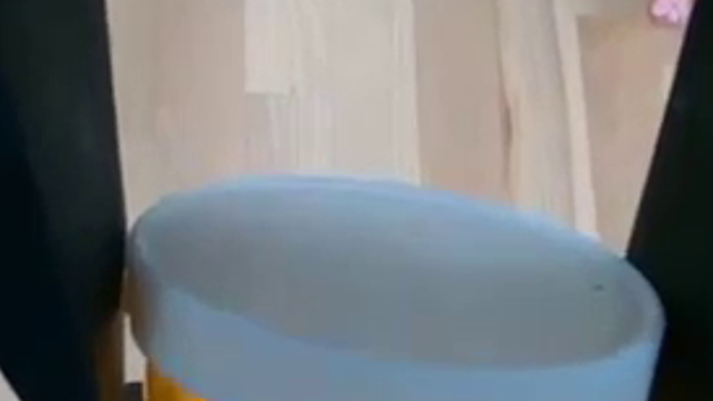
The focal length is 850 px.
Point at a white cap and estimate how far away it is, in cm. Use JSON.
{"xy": [391, 318], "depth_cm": 6.4}
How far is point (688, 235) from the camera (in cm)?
6.9
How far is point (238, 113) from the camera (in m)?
0.449
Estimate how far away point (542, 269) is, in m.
0.076
